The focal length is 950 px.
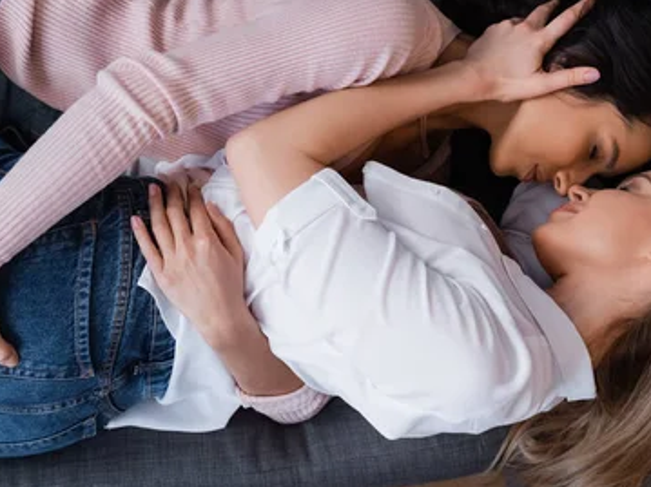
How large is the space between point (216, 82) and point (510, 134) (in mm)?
391

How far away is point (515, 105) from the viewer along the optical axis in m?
1.20

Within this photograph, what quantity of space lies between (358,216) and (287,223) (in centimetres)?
8

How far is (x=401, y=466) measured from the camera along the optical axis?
4.32ft

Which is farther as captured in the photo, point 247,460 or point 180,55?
point 247,460

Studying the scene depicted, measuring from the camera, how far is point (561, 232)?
3.83 ft

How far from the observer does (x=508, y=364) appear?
103 cm

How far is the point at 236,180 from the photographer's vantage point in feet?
3.59

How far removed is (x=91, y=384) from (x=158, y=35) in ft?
1.44

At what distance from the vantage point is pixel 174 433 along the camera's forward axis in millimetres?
1307

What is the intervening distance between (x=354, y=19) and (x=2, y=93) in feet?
1.82

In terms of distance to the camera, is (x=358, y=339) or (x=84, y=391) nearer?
(x=358, y=339)

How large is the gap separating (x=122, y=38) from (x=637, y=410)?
788 mm

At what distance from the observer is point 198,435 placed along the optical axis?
1304mm

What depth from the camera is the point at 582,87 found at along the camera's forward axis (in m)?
1.16

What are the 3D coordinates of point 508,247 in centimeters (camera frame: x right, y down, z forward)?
(24, 0, 124)

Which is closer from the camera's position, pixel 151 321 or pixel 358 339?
pixel 358 339

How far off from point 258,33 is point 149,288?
1.09 feet

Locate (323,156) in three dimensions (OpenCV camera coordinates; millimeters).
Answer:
(-2, -101, 1103)

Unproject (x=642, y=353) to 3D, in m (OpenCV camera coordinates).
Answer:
(0.40, 0.14, 1.21)

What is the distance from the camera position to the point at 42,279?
45.0 inches
